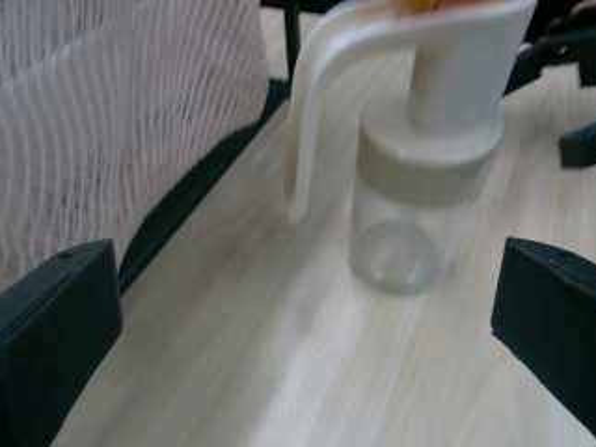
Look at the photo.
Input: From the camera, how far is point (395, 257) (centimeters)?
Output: Around 22 cm.
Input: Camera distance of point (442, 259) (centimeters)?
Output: Around 23 cm.
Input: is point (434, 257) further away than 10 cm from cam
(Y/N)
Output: Y.
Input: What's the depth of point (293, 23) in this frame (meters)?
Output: Around 0.34 m.
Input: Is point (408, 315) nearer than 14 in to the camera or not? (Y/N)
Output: Y.
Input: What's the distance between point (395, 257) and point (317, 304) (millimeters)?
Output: Around 57 mm.
